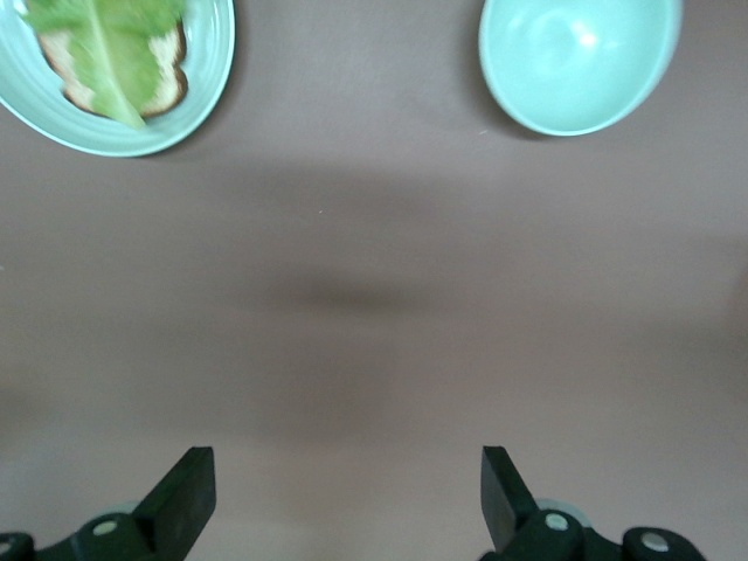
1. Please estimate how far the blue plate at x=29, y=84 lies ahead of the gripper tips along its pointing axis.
approx. 19.8 centimeters
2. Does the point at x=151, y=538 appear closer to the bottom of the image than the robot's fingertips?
yes
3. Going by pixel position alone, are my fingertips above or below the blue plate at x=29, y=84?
below
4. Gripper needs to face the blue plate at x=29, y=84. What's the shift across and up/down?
25.6 centimeters to the left, 19.9 centimeters up
